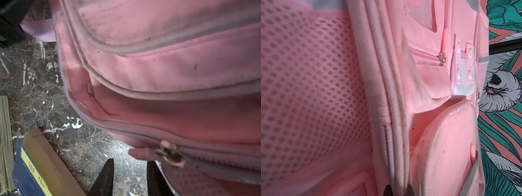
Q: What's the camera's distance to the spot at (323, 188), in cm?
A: about 7.7 cm
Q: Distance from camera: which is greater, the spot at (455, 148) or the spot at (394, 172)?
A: the spot at (455, 148)
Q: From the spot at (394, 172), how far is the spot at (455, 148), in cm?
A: about 9.3 cm
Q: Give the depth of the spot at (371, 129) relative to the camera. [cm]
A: about 8.5 cm
